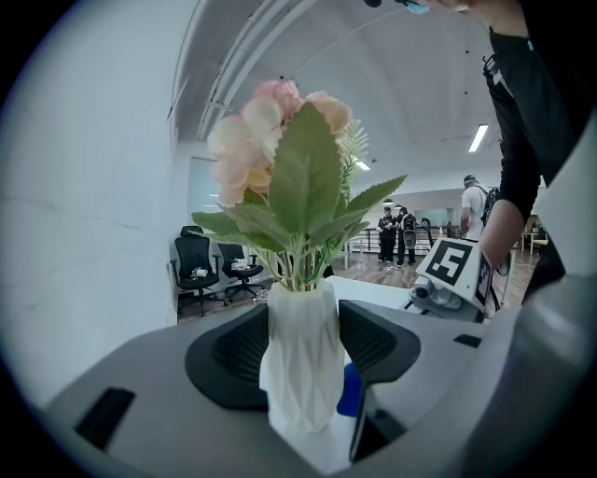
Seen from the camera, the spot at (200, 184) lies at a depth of two hundred centimetres.
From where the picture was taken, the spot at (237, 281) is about two hundred twenty-eight centimetres away.
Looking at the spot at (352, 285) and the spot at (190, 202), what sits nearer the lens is the spot at (352, 285).
